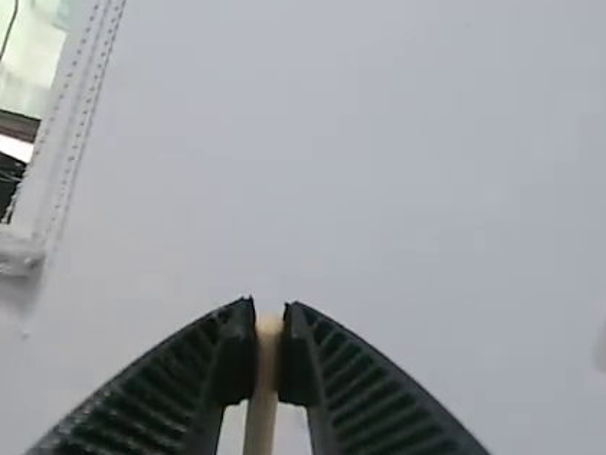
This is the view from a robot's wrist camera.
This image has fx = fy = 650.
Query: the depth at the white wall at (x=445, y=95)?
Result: 0.508 m
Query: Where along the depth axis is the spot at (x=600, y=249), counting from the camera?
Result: 0.461 m
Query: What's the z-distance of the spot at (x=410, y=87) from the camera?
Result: 0.520 m
